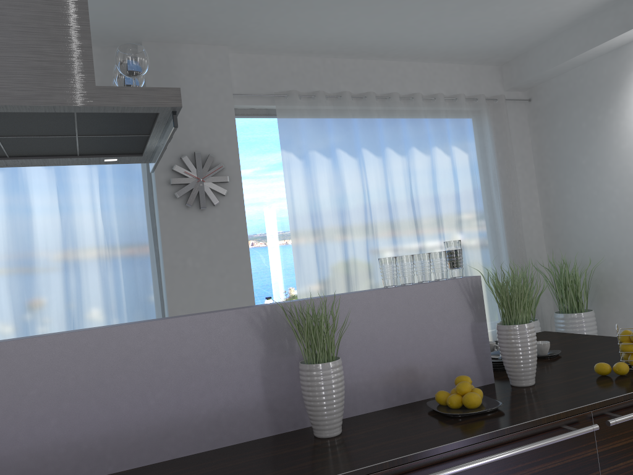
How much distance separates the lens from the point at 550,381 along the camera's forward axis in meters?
2.18

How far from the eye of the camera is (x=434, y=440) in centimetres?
166

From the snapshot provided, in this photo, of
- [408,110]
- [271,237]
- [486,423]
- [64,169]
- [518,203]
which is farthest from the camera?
[518,203]

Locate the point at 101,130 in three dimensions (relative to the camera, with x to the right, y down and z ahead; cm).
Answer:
(-84, -42, 215)

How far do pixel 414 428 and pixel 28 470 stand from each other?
3.87 feet

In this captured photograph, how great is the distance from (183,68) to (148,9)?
701 millimetres

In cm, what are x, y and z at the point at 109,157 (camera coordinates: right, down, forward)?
(-97, -37, 256)

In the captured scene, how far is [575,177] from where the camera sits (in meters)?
5.95

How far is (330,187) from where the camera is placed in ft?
17.4

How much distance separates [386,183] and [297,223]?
41.7 inches

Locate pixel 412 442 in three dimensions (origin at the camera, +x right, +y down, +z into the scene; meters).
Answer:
(0.29, 0.62, 1.66)

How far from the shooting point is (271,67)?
530 centimetres

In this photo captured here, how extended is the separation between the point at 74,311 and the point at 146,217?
3.10ft

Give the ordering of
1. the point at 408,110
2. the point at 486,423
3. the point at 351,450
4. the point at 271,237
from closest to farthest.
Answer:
1. the point at 351,450
2. the point at 486,423
3. the point at 271,237
4. the point at 408,110

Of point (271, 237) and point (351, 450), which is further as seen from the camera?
point (271, 237)

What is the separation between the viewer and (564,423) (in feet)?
5.86

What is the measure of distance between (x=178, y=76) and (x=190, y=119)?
1.26 feet

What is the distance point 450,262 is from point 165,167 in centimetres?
310

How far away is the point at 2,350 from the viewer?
1609 millimetres

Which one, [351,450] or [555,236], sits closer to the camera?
[351,450]

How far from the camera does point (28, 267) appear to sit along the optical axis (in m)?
4.28

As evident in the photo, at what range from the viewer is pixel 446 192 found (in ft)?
19.2

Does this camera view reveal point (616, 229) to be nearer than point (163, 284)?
No
